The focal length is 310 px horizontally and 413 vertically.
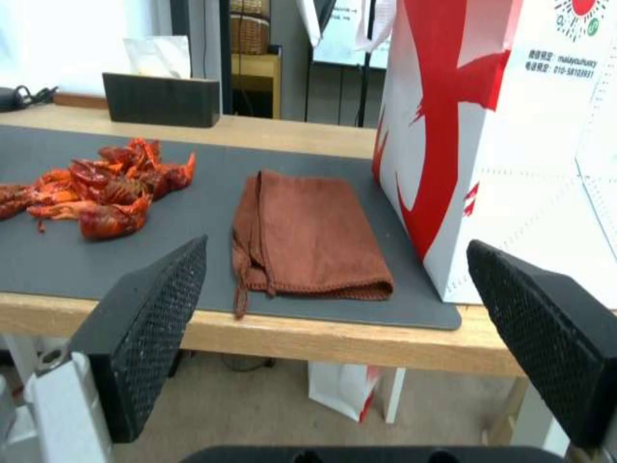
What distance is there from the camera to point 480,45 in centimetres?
24.1

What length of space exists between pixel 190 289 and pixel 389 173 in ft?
1.146

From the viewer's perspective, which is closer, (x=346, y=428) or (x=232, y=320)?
(x=232, y=320)

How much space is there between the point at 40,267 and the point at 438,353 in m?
0.375

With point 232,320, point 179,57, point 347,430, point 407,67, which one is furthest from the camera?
point 347,430

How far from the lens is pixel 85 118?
0.766 m

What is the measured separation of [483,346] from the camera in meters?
0.283

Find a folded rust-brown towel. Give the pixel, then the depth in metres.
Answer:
(306, 234), 0.359 metres

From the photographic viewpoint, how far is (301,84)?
2656 millimetres

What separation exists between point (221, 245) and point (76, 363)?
0.292 metres

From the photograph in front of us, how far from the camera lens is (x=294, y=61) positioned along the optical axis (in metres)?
2.564

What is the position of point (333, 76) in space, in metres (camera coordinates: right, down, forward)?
(0.205, -0.962, 2.609)

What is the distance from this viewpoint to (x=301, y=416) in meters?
1.063

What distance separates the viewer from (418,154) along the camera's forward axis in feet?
1.088

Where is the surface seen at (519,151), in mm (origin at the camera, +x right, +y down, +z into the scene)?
(171, -48, 252)

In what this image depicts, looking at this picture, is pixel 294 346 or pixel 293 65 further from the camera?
pixel 293 65

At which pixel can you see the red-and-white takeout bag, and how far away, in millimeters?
(508, 141), 249 millimeters

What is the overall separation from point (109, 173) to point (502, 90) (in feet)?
1.423

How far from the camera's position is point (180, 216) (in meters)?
0.394
